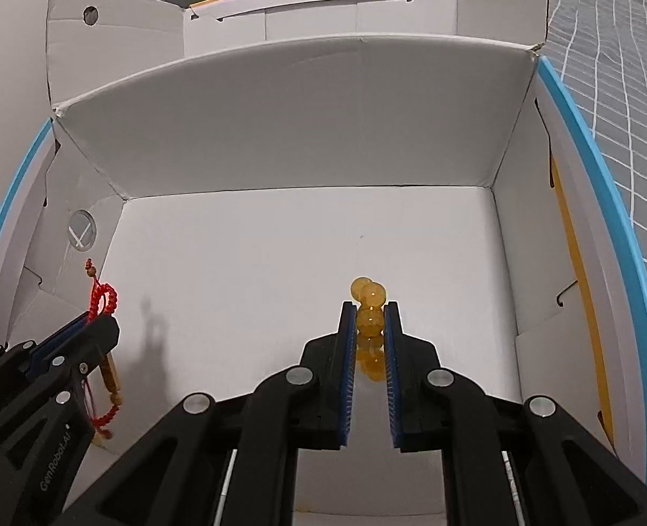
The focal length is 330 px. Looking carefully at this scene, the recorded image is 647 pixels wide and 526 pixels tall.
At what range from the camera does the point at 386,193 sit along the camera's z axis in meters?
0.230

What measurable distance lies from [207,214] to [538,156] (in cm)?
23.2

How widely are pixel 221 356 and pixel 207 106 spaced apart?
15.5 cm

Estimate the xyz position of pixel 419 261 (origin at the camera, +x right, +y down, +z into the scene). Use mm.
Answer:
(61, 0, 205)

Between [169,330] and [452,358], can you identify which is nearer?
[452,358]

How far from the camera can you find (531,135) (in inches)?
5.45

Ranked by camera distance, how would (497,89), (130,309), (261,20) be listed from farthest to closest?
(261,20) > (130,309) > (497,89)

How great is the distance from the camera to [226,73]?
155 mm

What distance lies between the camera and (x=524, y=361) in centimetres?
15.7

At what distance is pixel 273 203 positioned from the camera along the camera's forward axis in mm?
242

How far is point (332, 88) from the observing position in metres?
0.160

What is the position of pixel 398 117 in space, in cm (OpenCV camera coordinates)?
(4.1, -8.3, 17.3)

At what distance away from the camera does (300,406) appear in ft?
0.241

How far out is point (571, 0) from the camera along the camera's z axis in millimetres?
394

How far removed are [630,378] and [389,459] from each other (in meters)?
0.132

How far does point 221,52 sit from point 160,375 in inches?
8.07

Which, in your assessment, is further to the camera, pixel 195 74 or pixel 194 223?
pixel 194 223

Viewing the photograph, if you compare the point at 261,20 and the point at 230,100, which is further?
the point at 261,20

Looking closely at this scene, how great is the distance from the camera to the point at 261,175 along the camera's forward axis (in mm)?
234

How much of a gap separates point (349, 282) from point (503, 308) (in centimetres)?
9.9

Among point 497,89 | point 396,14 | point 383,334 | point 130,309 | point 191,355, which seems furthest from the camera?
point 396,14

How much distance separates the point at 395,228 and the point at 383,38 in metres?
0.123

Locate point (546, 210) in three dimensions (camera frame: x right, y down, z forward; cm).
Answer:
(10.6, -2.4, 13.1)
